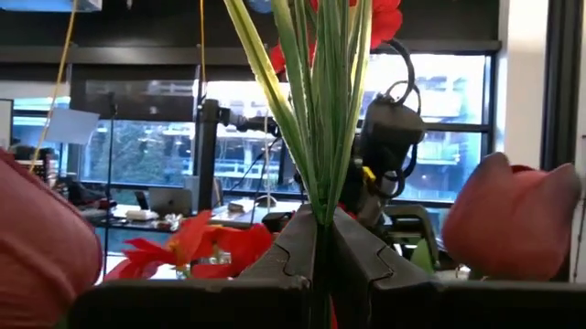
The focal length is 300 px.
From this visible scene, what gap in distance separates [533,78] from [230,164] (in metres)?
2.607

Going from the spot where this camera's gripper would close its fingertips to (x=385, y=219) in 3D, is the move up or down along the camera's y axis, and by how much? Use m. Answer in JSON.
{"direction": "down", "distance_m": 0.029}

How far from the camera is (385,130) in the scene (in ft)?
0.979

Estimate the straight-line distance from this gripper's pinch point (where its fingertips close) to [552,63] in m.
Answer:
0.591

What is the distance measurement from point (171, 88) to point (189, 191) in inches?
50.04

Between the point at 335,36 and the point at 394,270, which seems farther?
the point at 335,36

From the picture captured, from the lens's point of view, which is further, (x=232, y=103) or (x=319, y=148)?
(x=232, y=103)

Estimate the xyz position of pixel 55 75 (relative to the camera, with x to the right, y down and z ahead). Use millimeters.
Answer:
(-2181, -848, 2665)

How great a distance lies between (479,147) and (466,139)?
136 millimetres

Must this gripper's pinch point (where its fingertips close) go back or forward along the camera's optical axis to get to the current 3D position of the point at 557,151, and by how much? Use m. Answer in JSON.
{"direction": "forward", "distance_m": 0.379}

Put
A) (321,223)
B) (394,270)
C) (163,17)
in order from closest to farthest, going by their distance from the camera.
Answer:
(394,270) → (321,223) → (163,17)

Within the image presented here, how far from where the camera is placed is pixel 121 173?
9.356 feet

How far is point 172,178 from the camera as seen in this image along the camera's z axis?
2827 millimetres

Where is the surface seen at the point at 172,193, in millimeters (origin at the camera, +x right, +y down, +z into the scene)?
(-832, 168, 2006)

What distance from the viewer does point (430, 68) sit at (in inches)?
108.30

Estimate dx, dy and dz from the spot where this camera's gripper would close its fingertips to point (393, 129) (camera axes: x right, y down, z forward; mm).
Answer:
(88, -58, 187)

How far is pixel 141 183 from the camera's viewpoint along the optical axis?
9.334 feet

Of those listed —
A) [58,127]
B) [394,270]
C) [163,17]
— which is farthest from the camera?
[163,17]

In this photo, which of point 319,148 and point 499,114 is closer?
point 319,148

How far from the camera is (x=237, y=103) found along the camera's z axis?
276.2cm

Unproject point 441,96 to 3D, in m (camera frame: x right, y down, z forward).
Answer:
(1.371, -0.676, 2.760)

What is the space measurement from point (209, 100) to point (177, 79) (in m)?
2.067

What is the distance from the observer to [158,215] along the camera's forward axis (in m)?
1.933

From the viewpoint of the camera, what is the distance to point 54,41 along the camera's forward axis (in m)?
2.672

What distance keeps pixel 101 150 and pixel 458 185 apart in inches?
135.37

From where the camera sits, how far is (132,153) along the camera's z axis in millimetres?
2841

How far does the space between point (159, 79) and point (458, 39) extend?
2.732 metres
